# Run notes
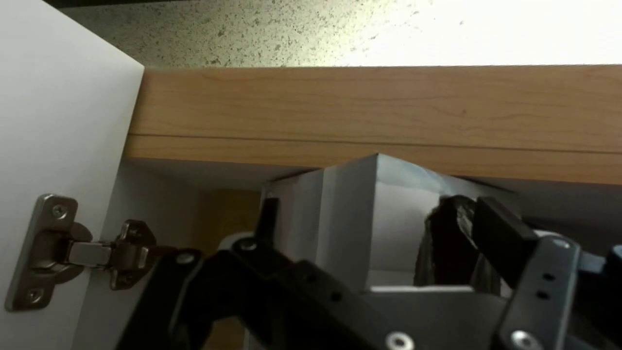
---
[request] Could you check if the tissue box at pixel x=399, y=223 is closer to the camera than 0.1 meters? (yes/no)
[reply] no
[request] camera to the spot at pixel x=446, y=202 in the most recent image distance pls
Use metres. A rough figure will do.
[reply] The spot at pixel x=446, y=202 in the most recent image sits about 0.18 meters away.
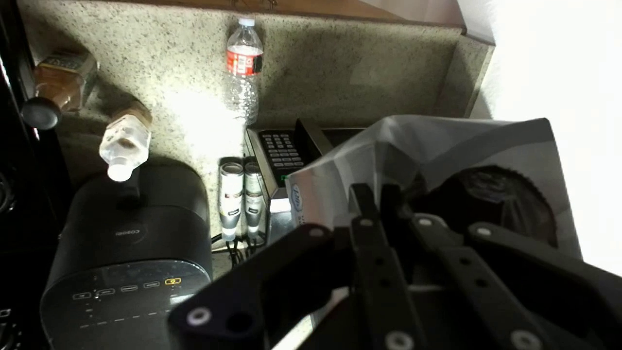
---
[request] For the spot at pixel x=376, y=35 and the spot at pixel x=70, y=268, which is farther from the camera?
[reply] The spot at pixel x=376, y=35 sits farther back.
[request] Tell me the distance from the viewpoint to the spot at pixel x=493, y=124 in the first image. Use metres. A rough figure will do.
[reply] Roughly 0.20 meters.
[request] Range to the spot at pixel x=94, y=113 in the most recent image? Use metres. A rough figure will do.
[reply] Approximately 0.67 meters.
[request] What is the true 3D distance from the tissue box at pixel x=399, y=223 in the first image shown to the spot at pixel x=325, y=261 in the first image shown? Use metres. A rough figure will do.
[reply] The distance is about 0.04 meters.
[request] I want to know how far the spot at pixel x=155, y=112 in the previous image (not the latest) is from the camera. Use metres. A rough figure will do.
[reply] I'd estimate 0.25 meters.
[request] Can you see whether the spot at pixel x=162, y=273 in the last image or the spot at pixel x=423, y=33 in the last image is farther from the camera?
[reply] The spot at pixel x=423, y=33 in the last image is deeper.
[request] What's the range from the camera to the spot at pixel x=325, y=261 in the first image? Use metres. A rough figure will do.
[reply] Roughly 0.18 meters.
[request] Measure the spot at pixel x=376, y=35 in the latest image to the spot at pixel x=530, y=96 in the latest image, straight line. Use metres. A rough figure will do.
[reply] It's about 0.33 meters.
